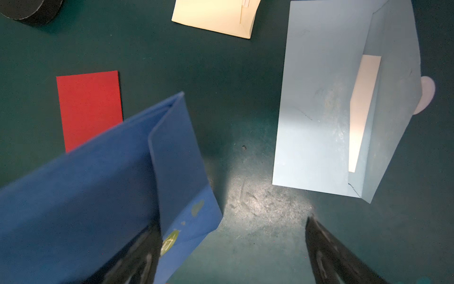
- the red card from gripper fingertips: 11.4 inches
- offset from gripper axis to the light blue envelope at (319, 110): right by 4.3 inches, up by 1.1 inches
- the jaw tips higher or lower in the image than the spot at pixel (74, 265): higher
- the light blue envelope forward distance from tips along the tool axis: 5.2 inches
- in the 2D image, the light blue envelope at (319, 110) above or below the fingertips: above
